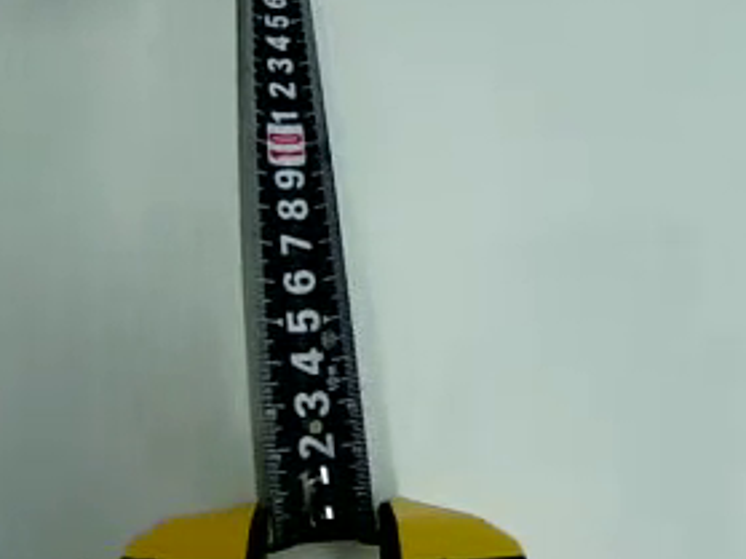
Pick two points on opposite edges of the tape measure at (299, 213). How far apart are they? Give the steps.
Real size: about 2.4 cm
Endpoints: (245, 219), (336, 209)
Apparent size = sqrt((336 - 245)^2 + (219 - 209)^2) = 92 px
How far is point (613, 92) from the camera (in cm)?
17.6
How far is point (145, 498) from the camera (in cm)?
13.1
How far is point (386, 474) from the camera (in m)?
0.133
